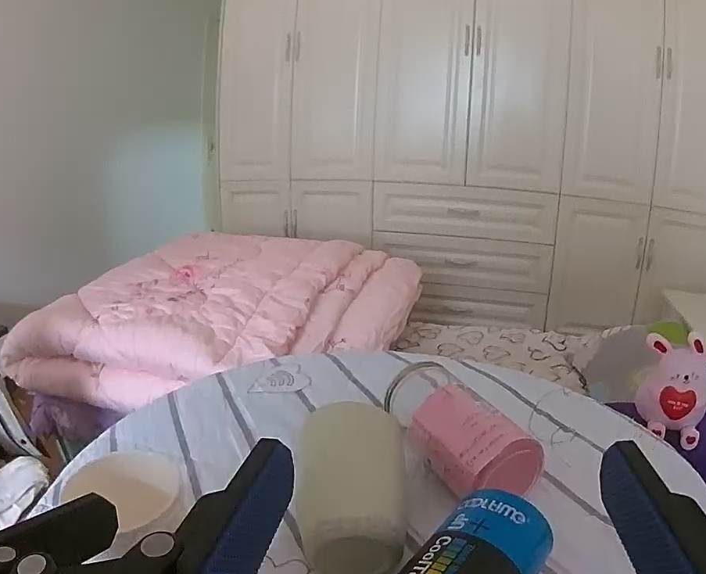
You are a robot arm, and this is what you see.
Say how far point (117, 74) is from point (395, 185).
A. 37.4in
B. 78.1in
B
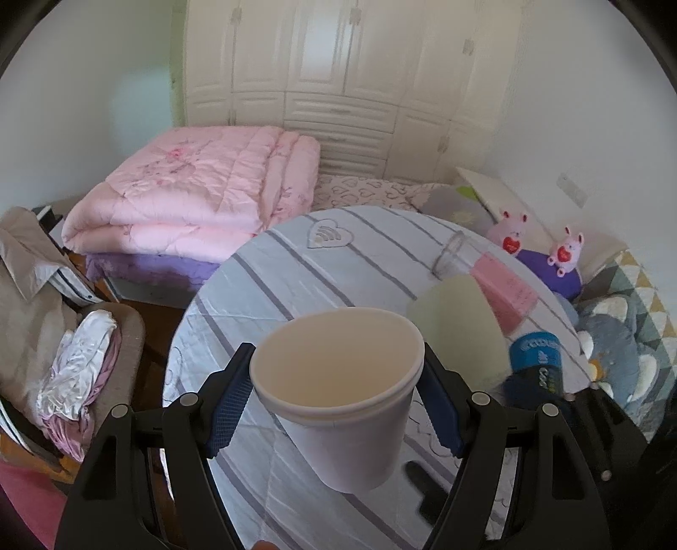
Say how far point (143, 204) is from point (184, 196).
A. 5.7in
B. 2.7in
A
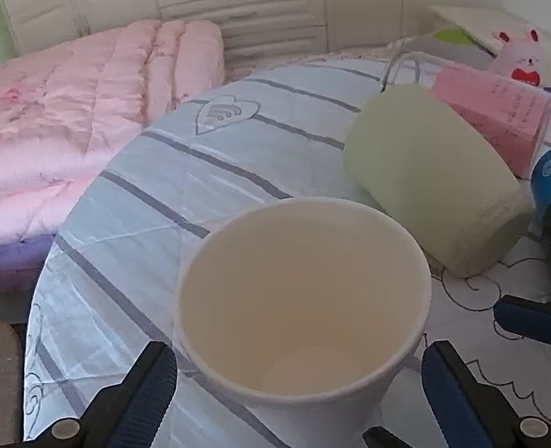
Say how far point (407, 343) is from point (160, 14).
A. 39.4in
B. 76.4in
B
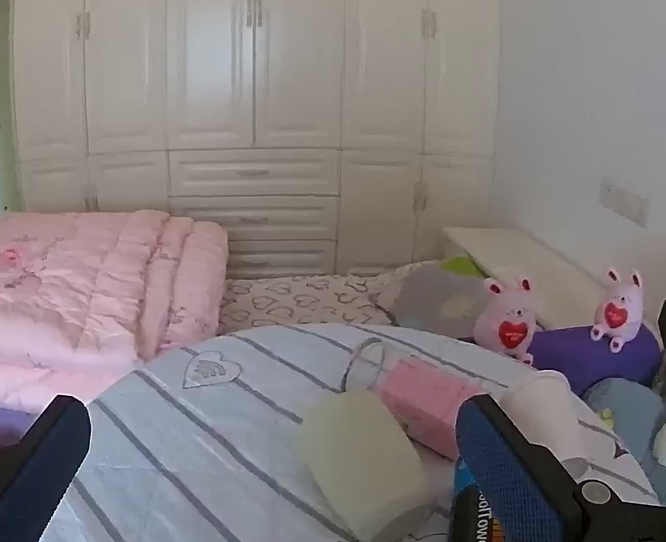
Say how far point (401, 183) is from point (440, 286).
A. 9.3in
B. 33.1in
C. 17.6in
B
